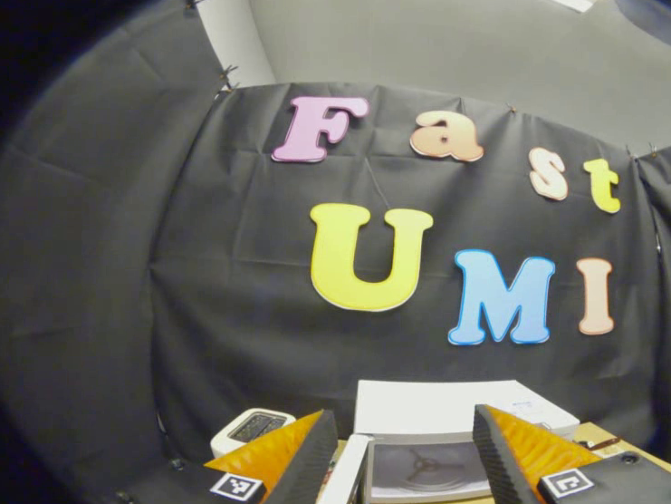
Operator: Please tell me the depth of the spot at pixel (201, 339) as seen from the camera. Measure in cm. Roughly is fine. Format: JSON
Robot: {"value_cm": 78}
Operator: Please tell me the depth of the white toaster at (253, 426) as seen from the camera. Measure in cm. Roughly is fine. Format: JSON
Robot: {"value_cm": 51}
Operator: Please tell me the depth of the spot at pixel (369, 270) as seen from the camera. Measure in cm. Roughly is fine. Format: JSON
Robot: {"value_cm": 82}
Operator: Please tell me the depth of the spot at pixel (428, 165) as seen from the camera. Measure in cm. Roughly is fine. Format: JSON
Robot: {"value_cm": 89}
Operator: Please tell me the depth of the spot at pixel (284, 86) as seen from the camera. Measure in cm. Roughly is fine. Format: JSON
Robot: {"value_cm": 104}
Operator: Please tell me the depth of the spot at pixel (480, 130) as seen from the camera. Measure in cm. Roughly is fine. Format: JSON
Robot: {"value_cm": 90}
